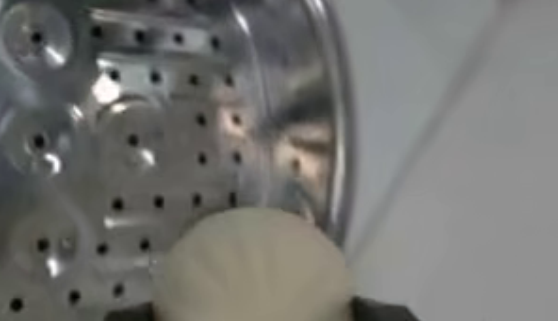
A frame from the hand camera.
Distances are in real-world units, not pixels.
1. The point at <506, 125> is how far from the point at <506, 259>?
About 170 mm apart.
2. Of the two, the point at <472, 80> and the point at <240, 163>, which one is farther back?
the point at <472, 80>
3. What's the distance to the point at <506, 125> from the camera position?
It's 646 mm away.
4. what is distance between the point at <530, 204> and the point at <240, 163>
I get 303 mm.
5. What's the distance to the point at <506, 259> from the camera position?
529 mm or so.
6. camera to the point at <68, 108> distance pls
The point at <68, 108> sits about 315 mm away.
7. Less than 400 mm from the camera: is that where the point at <474, 16> is? Reply YES or NO.
NO
8. Give an estimate of the distance between the point at <68, 108> and the point at <474, 16>.
Best guess: 571 mm.
